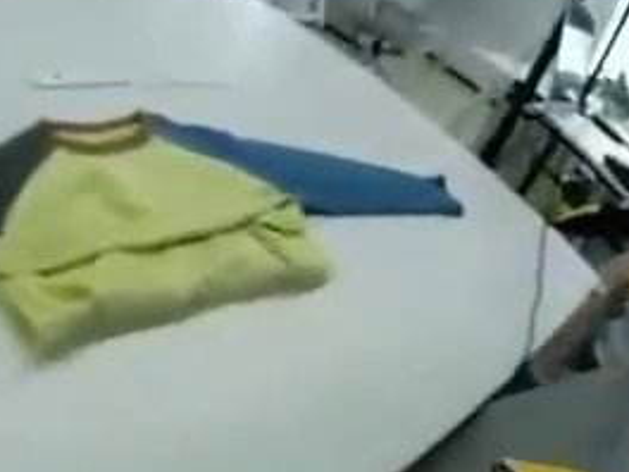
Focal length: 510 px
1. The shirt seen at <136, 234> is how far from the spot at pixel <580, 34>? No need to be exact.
1072 millimetres
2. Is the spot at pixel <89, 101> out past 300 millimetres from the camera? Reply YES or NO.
YES
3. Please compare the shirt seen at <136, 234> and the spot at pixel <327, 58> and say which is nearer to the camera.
the shirt seen at <136, 234>
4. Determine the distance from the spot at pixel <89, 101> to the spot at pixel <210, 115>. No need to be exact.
162 millimetres
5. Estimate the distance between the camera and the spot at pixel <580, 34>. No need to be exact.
980 millimetres
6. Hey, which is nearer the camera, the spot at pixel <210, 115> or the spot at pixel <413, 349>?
the spot at pixel <413, 349>
